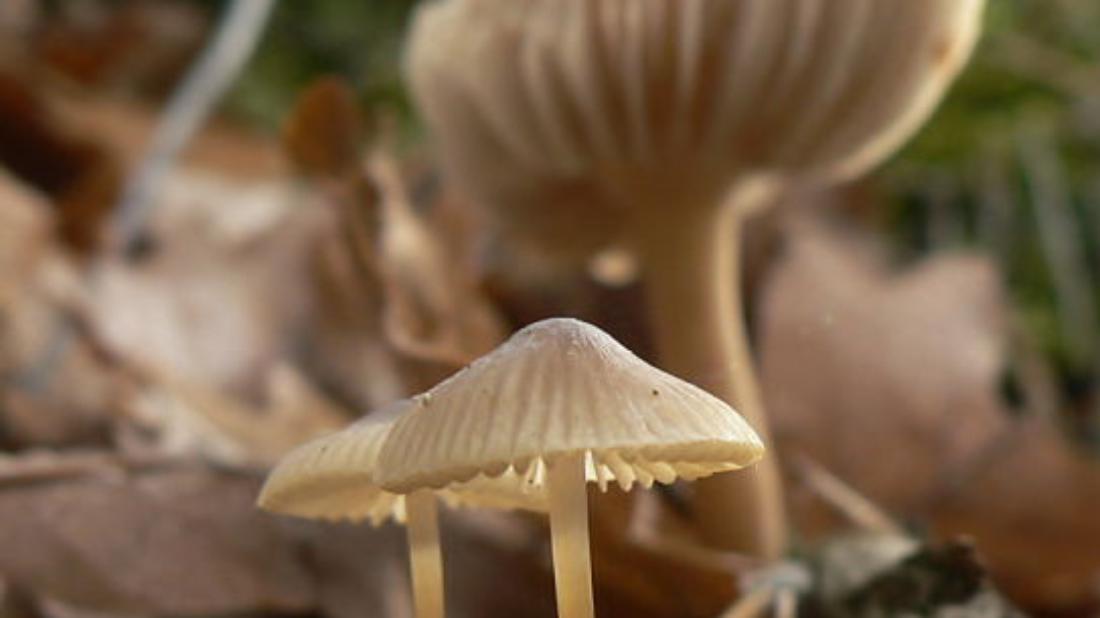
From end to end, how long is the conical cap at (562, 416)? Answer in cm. roughly 1.2 centimetres
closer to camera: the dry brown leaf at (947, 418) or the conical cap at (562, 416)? the conical cap
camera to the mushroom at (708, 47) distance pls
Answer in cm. roughly 11.6 centimetres
